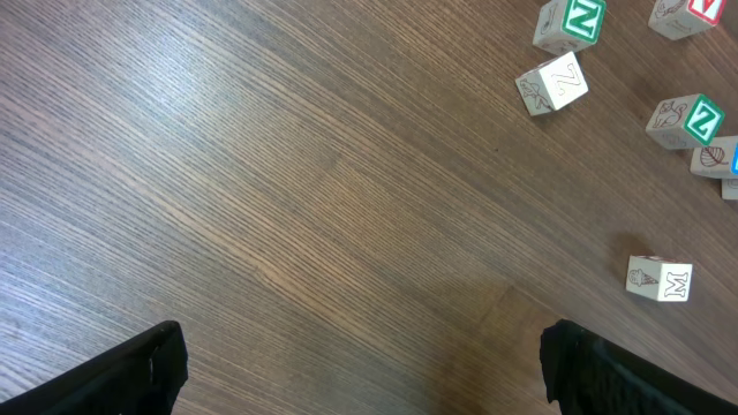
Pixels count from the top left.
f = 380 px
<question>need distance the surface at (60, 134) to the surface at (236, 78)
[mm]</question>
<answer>approximately 107 millimetres</answer>
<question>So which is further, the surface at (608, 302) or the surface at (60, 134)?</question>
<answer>the surface at (608, 302)</answer>
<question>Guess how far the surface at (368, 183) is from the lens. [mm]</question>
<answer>approximately 260 millimetres</answer>
